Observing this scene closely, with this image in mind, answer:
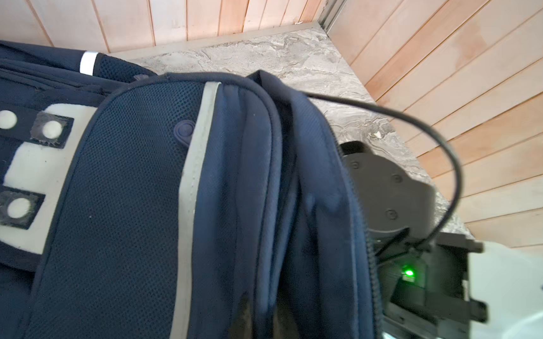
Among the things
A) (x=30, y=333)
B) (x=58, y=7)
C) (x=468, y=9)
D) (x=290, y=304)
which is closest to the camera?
(x=290, y=304)

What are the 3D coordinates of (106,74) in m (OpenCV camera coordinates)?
(-0.168, -0.090, 0.213)

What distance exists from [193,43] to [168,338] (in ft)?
1.49

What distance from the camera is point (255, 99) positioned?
11.4 cm

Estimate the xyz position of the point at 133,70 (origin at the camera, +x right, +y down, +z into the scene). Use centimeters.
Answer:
(-15.0, -10.0, 22.8)

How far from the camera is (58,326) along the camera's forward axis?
0.12 metres

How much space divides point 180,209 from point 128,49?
0.39 meters

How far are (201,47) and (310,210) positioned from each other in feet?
1.41

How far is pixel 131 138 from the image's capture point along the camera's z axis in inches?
5.54

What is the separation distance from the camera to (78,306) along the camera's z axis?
4.71 inches

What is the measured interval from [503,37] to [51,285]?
71.9 centimetres

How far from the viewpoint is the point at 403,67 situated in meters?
0.56

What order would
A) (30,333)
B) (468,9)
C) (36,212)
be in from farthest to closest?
(468,9) → (36,212) → (30,333)

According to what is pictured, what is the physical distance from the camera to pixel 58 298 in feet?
0.40

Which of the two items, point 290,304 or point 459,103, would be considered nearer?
point 290,304

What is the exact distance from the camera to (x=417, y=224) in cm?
13.1

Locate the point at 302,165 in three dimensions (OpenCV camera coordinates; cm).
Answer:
(1.3, -0.2, 9.3)

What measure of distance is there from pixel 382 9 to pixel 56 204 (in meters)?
0.70

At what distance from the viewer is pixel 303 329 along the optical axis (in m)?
0.08

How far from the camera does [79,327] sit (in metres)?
0.12

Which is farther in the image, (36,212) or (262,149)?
(36,212)

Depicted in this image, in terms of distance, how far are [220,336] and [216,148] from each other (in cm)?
8.6

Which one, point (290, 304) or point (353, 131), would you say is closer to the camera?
point (290, 304)
